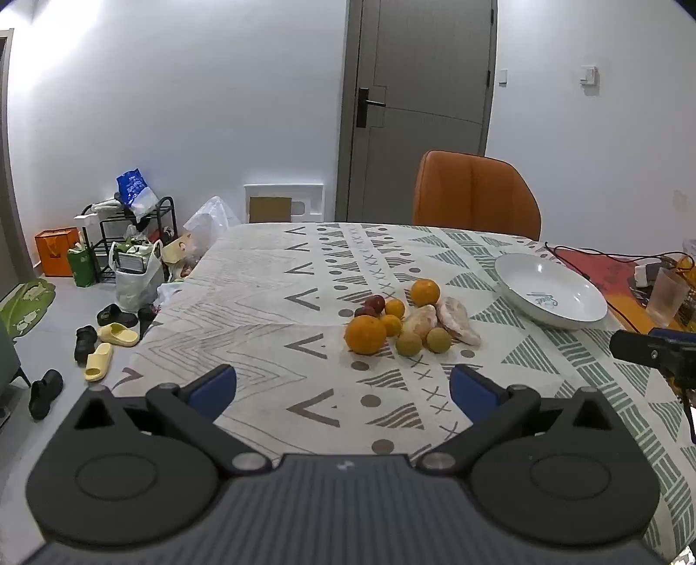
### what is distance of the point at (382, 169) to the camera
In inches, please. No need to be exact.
It's 68 inches away.

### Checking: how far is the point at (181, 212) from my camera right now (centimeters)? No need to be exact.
Roughly 174 centimeters from the viewpoint.

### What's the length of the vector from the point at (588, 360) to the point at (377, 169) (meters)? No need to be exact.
I'd say 1.62 meters.

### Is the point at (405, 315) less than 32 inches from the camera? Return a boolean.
True

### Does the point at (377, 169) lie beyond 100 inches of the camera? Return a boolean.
False

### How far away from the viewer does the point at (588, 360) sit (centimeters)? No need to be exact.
It's roughly 33 centimeters from the lens.

